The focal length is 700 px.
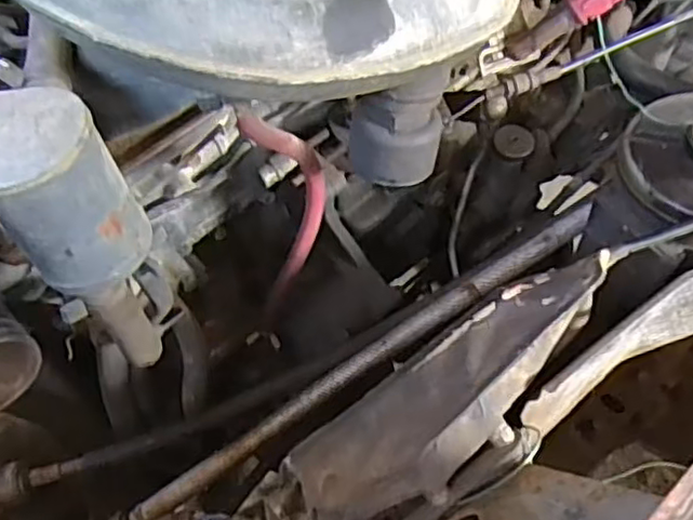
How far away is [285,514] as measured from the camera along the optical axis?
380 millimetres

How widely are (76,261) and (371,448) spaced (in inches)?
7.23

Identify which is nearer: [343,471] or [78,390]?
[343,471]

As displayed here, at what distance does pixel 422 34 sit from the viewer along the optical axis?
326 millimetres

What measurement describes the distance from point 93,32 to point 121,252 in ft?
0.35

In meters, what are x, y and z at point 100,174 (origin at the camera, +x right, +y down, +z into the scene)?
(-0.114, -0.039, 0.317)

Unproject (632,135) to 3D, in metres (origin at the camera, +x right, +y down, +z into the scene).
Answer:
(0.184, -0.080, 0.455)

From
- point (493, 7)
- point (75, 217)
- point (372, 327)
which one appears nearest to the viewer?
point (75, 217)

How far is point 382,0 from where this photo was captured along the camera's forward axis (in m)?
0.31

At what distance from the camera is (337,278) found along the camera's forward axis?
55.6 centimetres

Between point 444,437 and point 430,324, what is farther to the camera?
point 430,324

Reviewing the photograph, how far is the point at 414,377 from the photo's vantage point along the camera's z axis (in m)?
0.39

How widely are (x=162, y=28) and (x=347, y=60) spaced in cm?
8.0

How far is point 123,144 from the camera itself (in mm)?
549

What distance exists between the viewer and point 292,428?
513 millimetres

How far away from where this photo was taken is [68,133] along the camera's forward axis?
0.30 meters

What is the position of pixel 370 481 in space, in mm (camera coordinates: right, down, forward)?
(13, 119, 373)

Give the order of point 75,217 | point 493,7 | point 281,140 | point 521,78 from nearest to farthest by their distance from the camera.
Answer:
point 75,217 → point 493,7 → point 281,140 → point 521,78

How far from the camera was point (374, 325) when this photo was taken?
544mm

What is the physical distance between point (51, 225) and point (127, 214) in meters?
0.04

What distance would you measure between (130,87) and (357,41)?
0.456 ft

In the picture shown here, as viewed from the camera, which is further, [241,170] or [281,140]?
[241,170]

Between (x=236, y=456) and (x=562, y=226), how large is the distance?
0.31 metres
